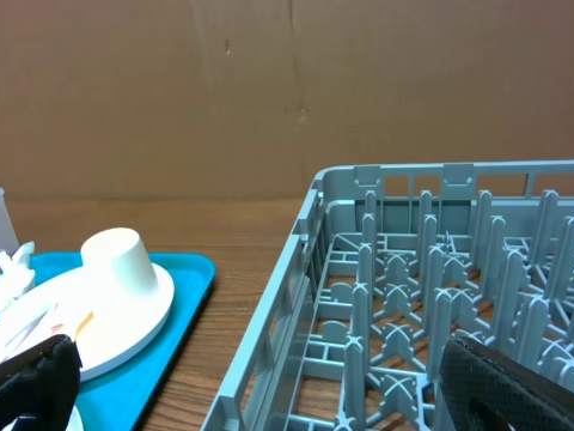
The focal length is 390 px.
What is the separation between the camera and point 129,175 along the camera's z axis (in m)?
0.701

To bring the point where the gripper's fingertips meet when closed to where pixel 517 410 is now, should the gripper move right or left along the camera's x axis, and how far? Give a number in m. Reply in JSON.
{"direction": "right", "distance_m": 0.048}

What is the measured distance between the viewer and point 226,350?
34.9 cm

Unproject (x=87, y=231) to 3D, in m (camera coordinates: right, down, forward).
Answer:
(-0.328, 0.027, 0.616)

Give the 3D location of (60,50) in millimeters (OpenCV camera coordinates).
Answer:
(-378, -275, 616)

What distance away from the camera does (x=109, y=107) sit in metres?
0.645

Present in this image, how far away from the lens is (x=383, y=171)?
1.443 ft

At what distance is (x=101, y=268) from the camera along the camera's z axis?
358 mm

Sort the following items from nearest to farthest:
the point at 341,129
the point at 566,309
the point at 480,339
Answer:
the point at 480,339 < the point at 566,309 < the point at 341,129

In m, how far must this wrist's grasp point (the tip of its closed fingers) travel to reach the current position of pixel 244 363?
0.115

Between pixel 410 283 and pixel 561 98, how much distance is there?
0.333 m

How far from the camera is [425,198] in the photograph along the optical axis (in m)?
0.440

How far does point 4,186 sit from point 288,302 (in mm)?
789

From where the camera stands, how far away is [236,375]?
19.4 cm

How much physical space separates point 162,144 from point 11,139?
1.090ft

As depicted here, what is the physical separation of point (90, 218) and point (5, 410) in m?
0.668

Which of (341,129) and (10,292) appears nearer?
(10,292)

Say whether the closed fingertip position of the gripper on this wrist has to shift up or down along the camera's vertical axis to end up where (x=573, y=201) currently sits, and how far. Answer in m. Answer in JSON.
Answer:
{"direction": "up", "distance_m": 0.048}

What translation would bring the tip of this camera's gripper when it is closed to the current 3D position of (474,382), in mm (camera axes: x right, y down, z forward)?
(47, 1, -10)

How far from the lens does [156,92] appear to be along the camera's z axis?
61.7 cm

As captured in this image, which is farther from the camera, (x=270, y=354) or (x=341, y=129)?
(x=341, y=129)

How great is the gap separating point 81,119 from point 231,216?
33.3 centimetres

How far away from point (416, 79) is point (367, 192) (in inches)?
8.09

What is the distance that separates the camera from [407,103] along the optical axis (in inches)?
21.77

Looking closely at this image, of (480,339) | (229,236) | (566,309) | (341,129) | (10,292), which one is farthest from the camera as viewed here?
(341,129)

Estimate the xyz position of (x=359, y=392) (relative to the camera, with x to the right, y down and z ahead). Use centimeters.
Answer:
(4.6, 11.4, 25.3)

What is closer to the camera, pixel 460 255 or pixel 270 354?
pixel 270 354
